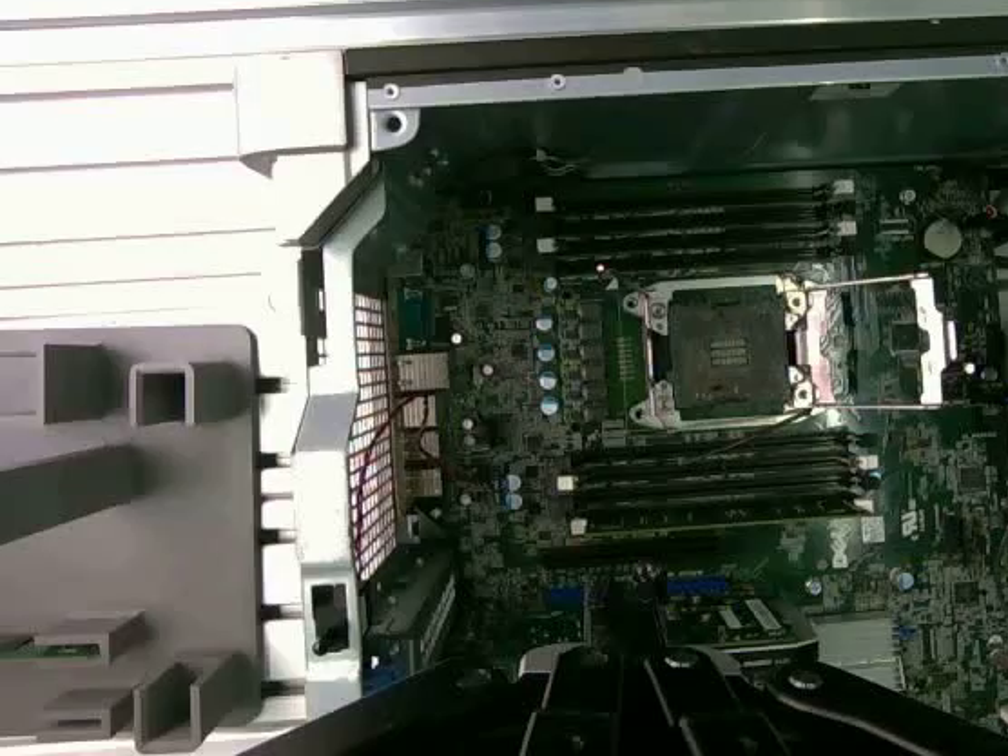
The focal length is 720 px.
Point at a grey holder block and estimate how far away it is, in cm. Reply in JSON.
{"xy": [178, 706], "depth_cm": 34.6}
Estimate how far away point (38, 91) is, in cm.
38.1
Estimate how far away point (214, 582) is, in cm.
37.0
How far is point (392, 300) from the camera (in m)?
0.346
